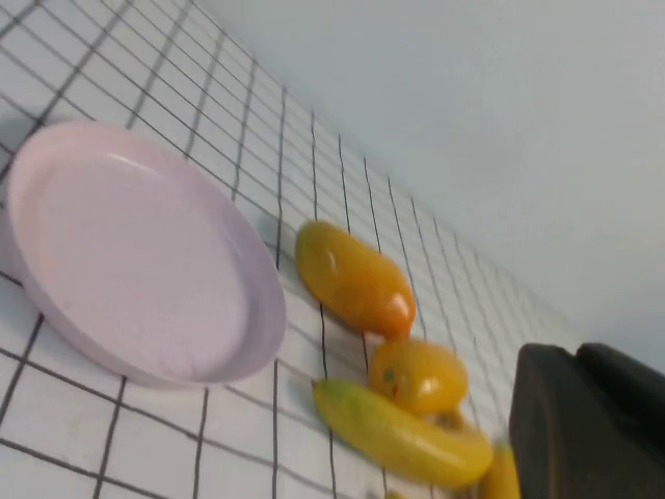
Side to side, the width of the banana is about 3.7 cm.
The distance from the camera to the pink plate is 36.6 cm.
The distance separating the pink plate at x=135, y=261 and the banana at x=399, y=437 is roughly 19.3 cm.
